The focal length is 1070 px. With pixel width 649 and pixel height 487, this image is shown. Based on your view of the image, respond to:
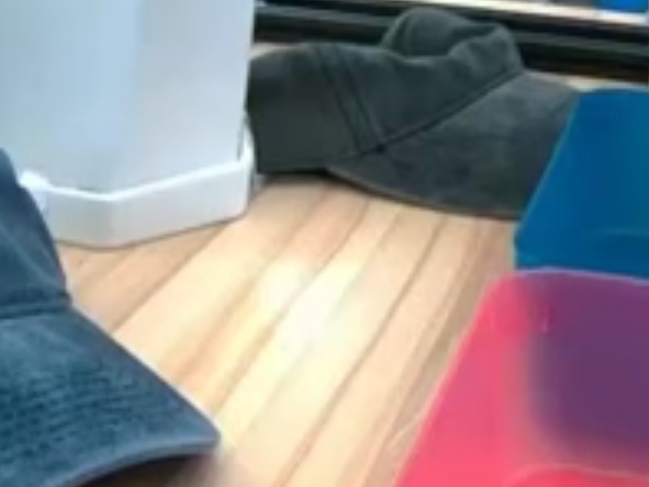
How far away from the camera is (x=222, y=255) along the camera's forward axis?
50.3cm

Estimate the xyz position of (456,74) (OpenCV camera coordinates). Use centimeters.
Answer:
(6.9, -8.6, 55.6)

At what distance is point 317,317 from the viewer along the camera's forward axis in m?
0.45

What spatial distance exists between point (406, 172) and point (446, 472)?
28.4 cm

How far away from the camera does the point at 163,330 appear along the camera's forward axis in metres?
0.44

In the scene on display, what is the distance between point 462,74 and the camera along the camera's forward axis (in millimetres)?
556

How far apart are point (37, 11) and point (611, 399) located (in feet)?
0.92

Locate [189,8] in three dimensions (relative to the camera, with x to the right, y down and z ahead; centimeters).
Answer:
(-5.1, -9.6, 48.5)

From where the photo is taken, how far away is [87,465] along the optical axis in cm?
29.7

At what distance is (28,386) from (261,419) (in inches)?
3.43

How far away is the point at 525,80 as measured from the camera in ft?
1.84

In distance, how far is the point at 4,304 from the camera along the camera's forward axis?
364 millimetres

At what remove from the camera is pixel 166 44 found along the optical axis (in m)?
0.48

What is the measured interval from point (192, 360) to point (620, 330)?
0.18m

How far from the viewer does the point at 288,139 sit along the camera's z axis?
56.7 cm

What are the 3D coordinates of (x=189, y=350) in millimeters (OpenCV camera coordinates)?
(-49, 42, 429)

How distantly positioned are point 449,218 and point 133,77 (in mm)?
155

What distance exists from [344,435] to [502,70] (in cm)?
26.2
